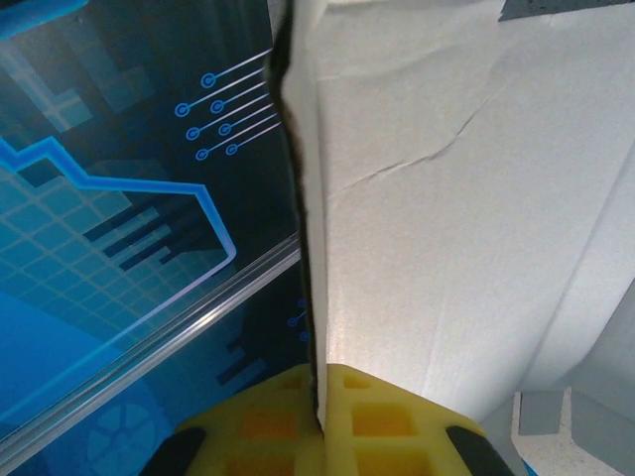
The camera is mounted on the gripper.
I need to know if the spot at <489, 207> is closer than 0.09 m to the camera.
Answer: Nope.
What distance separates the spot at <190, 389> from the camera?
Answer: 0.697 m.
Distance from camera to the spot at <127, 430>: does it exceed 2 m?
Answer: Nope.
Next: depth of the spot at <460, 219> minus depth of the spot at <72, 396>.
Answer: -0.557 m.
